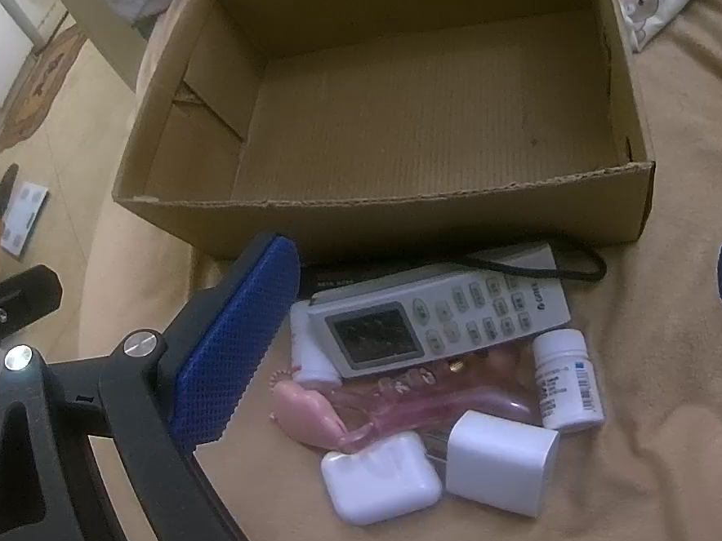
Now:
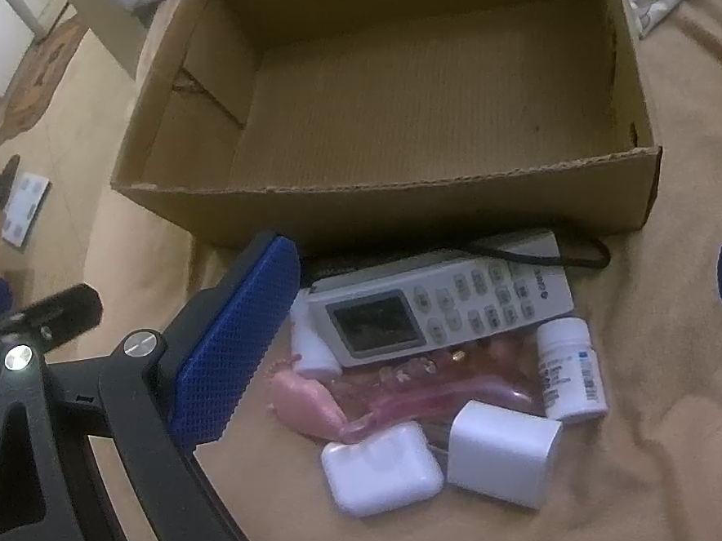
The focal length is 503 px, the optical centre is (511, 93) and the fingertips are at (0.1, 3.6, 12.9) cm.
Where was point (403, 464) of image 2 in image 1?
[403, 473]
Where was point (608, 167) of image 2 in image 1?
[603, 182]
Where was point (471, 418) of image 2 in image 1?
[469, 427]
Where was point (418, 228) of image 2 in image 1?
[417, 241]
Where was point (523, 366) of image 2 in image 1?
[520, 377]
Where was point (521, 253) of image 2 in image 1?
[518, 266]
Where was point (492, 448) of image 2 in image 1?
[490, 458]
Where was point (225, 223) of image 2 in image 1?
[227, 236]
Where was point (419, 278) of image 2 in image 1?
[417, 291]
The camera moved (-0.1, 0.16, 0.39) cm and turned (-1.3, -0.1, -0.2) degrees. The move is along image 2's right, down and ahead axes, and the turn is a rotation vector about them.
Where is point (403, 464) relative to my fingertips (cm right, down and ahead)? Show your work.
Same point in image 1: (403, 473)
Lens distortion: too large to triangulate
Depth ≈ 17.4 cm
Right of the camera ≈ -4.8 cm
Down from the camera ≈ 16.4 cm
Offset = (right, down, depth) − fingertips = (-4.8, 16.4, 17.4) − (0.1, 3.6, 12.9) = (-4.9, 12.8, 4.5) cm
Between the fingers? no
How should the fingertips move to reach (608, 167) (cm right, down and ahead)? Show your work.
Same point in image 1: (603, 182)
Lens distortion: small
Corrected for the turn = (603, 182) rotated by (1.3, 0.1, 0.2) degrees = (603, 171)
Parallax in x = 603 − 608 = -5 px, too small to triangulate
Depth ≈ 18.0 cm
Right of the camera = (x − centre x) × depth ÷ focal length = (608 − 511) × 18.0 ÷ 503 = 3.5 cm
Down from the camera = (y − centre y) × depth ÷ focal length = (167 − 93) × 18.0 ÷ 503 = 2.6 cm
Offset = (right, down, depth) − fingertips = (3.5, 2.6, 18.0) − (0.1, 3.6, 12.9) = (3.4, -1.0, 5.1) cm
Between the fingers? no
